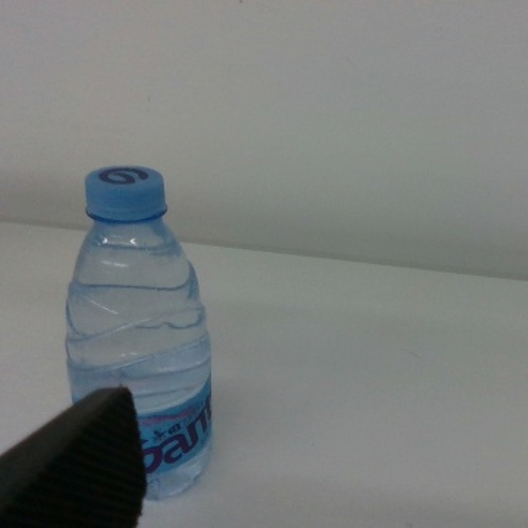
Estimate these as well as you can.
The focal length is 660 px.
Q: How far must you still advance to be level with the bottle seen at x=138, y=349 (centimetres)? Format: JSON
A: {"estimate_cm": 15.9}
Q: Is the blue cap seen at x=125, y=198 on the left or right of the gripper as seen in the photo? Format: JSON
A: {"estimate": "left"}
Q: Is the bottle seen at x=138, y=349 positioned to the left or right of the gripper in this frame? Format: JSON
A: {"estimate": "left"}
